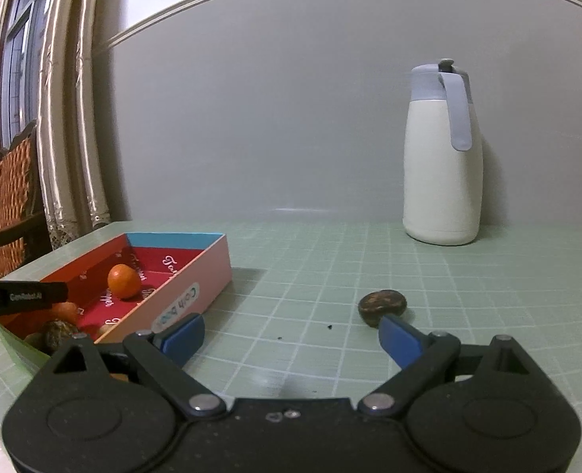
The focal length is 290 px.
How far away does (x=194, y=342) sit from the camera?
0.119 meters

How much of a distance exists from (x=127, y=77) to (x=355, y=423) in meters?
0.885

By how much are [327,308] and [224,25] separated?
2.028 ft

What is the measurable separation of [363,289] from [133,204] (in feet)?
2.298

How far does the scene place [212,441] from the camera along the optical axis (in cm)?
4.3

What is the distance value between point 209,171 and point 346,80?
353mm

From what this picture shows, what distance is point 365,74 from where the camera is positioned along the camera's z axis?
47.7cm

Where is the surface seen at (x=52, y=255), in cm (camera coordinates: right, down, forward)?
(-50.7, 3.5, 47.6)

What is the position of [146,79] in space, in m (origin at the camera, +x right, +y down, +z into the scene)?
(-0.371, -0.408, 0.619)

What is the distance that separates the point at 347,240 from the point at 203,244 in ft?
0.730

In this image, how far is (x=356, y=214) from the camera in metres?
0.565

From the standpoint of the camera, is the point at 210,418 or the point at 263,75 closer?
the point at 210,418

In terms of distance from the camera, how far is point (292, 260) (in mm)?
396

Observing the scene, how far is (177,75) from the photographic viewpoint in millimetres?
592

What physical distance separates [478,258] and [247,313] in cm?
31.0

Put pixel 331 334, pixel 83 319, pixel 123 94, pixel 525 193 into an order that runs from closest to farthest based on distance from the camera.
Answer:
pixel 331 334 < pixel 83 319 < pixel 525 193 < pixel 123 94

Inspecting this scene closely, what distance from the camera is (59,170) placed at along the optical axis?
616 mm

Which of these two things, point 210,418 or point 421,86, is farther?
point 421,86

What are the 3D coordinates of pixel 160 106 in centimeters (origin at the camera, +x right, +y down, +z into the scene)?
(-32.1, -32.2, 63.0)

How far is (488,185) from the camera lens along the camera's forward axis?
0.461 m

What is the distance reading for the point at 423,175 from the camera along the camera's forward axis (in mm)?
385

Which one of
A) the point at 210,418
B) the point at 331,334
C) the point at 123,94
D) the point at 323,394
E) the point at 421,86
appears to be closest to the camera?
the point at 210,418

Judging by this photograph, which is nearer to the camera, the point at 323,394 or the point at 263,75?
the point at 323,394
